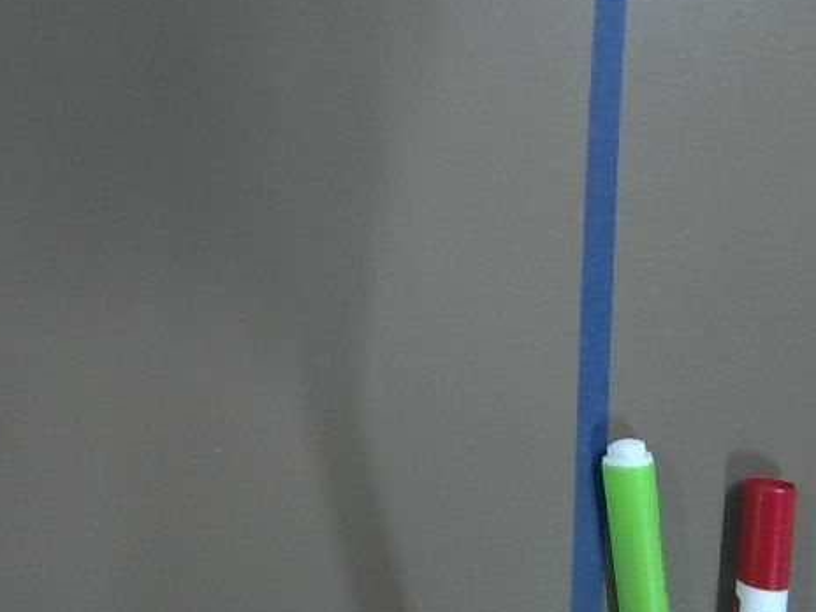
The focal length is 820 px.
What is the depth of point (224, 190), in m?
0.244
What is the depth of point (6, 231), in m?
0.238
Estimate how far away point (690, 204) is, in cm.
25.8
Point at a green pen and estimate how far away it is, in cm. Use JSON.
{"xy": [628, 465], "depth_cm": 24.3}
